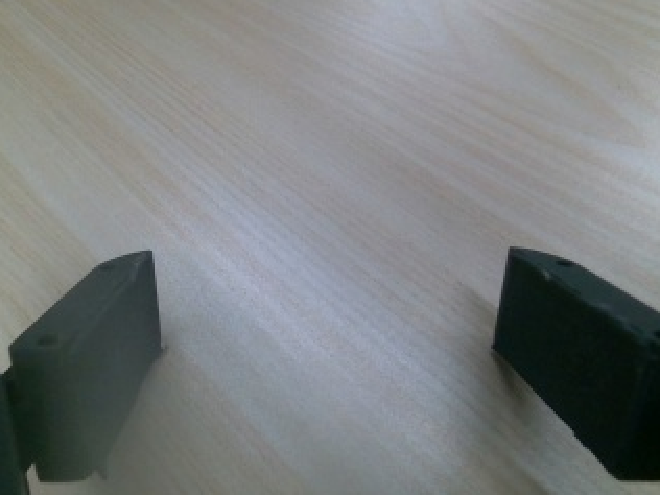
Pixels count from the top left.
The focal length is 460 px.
- Which one is closer to the lens, the spot at (439, 241) or the spot at (470, 78), in this image?
= spot at (439, 241)
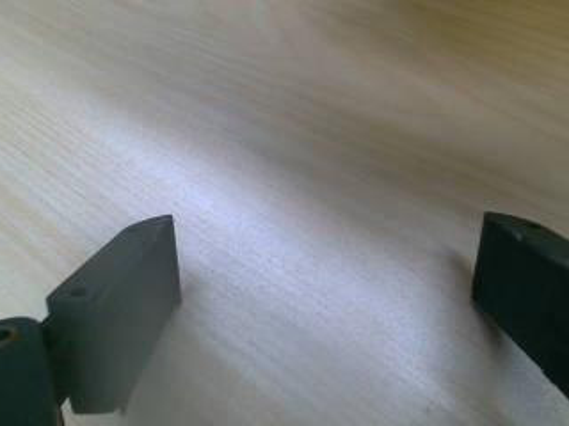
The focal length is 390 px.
- Which one is closer to the lens, the spot at (320, 295) or the spot at (424, 23), in this image?
= spot at (320, 295)
